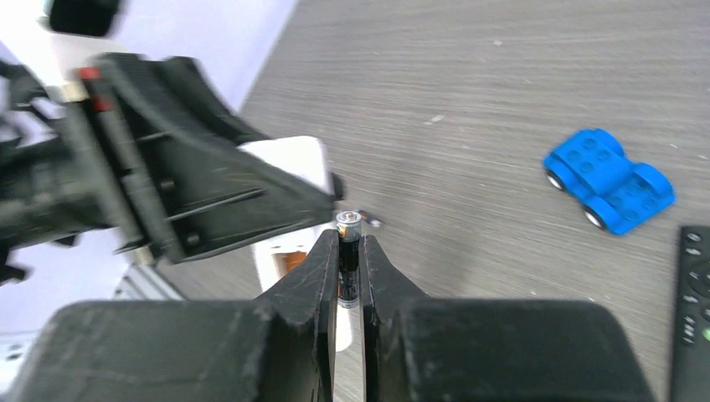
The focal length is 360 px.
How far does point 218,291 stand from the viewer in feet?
1.818

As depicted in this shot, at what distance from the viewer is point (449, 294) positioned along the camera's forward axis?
369mm

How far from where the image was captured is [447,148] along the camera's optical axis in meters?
0.432

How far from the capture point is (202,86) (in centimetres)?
20.2

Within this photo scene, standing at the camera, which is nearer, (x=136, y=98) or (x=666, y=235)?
(x=136, y=98)

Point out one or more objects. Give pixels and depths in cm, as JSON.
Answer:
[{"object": "white remote", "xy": [303, 157], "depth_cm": 18.2}, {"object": "dark battery", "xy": [348, 251], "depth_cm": 13.4}]

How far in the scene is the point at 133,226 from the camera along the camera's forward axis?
17.2 centimetres

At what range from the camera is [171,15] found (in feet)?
2.115

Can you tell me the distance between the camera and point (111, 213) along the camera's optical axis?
17.1 cm

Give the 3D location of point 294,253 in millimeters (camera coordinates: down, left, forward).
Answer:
(28, 35, 200)

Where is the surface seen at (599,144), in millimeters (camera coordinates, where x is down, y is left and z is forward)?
(-50, -208, 308)

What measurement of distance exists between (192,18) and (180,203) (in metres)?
0.643

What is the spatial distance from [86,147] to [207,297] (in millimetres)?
454

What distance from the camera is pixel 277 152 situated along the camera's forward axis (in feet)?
0.597

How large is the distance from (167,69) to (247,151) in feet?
0.220

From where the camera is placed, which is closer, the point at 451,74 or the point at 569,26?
the point at 569,26

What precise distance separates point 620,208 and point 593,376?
33.3 centimetres

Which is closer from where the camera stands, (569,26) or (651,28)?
(651,28)
